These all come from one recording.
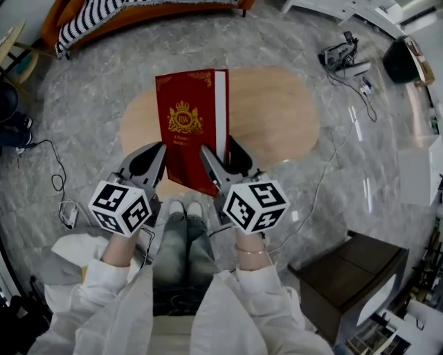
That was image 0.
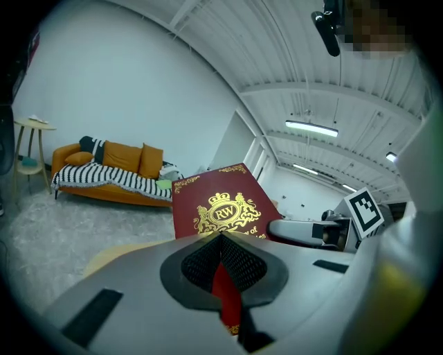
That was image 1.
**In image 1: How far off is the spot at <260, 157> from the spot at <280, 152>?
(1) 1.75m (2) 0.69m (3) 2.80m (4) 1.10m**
4

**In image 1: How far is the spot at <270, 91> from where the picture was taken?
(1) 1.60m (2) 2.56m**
1

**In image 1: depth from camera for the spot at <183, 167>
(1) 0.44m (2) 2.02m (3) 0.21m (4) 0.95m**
2

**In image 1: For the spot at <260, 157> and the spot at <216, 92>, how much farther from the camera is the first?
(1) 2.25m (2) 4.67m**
1

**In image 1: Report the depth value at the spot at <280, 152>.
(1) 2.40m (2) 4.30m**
2

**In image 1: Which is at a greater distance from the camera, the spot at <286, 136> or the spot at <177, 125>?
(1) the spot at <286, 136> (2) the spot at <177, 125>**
1

